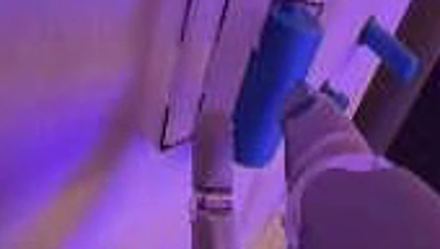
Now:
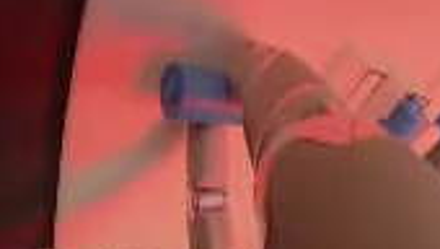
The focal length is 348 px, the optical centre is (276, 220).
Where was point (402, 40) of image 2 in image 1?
out of view
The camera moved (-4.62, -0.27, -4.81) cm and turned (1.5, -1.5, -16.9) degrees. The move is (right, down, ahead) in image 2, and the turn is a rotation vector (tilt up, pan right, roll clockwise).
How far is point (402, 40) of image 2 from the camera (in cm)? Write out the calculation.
In image 1: out of view, so can't triangulate
Estimated depth ≈ 17.0 cm
